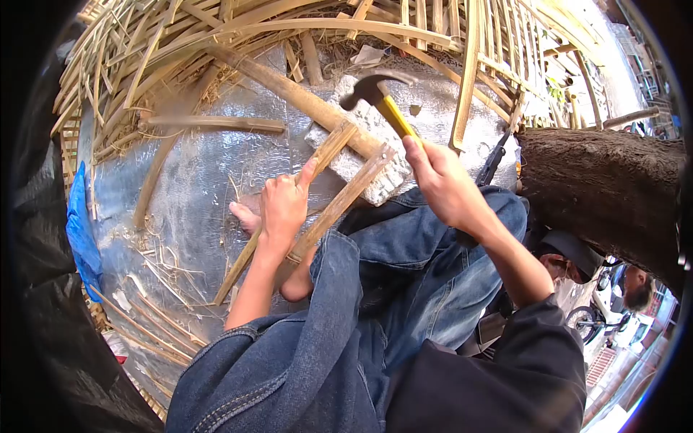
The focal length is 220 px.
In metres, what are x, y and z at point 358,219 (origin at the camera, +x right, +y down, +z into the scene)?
(0.007, 0.013, 0.429)

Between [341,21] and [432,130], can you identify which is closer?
[341,21]

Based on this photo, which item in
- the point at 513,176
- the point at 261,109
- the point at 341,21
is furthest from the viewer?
the point at 513,176

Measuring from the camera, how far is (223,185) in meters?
0.42

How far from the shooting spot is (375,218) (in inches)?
16.59

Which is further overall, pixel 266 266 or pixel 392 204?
pixel 392 204

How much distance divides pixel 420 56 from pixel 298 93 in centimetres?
25.1

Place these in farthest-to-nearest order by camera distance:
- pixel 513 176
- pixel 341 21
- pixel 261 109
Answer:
pixel 513 176
pixel 261 109
pixel 341 21

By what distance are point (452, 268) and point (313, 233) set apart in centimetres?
25.9

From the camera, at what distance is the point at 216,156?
411 millimetres

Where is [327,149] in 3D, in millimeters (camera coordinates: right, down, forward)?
(-44, -102, 347)

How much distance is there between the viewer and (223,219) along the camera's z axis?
1.421ft

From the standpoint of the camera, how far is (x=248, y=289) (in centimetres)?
29.9

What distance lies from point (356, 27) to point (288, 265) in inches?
17.50

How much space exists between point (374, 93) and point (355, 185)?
16.1cm

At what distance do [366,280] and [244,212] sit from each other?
280 mm

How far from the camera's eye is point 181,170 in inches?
16.04

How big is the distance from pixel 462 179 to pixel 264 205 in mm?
281

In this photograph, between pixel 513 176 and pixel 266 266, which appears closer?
pixel 266 266

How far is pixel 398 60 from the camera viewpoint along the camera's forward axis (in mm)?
442

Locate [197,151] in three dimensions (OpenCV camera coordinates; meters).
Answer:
(-0.367, -0.143, 0.406)

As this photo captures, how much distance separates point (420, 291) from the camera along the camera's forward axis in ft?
1.21

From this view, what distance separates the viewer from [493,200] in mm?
342
